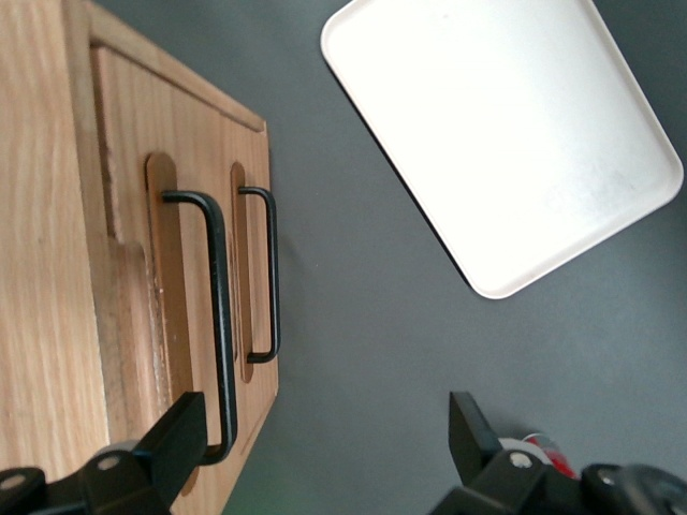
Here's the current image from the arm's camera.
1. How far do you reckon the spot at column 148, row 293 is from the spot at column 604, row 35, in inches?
About 20.8 inches apart.
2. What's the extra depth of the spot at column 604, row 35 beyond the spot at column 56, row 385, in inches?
Approximately 10.3 inches.
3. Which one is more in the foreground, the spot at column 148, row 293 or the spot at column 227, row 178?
The spot at column 148, row 293 is closest.
